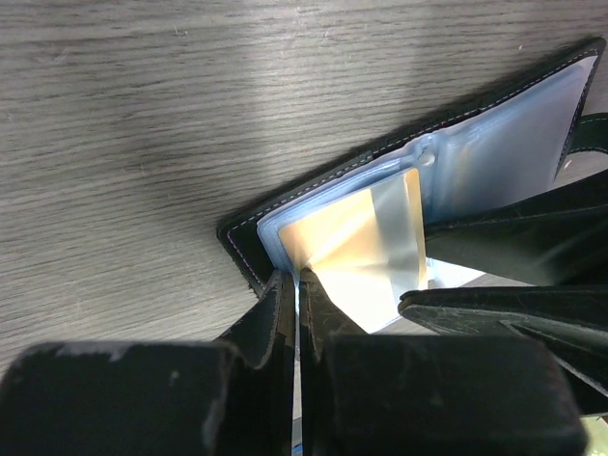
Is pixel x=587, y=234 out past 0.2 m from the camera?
no
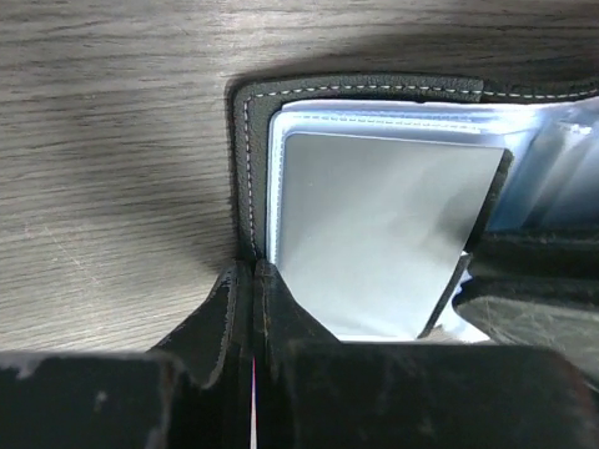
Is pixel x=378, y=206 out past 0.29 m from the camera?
no
